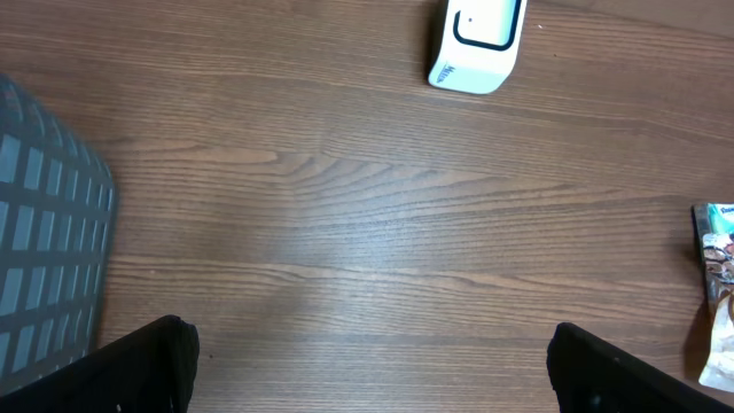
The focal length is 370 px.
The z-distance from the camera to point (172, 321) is 9.0 centimeters.
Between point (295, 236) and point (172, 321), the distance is 32.1 centimeters.
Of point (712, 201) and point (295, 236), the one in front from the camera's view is point (295, 236).
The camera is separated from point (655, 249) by 49.0 centimeters.
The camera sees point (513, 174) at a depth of 46.8 centimeters.
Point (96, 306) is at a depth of 35.4 centimeters.
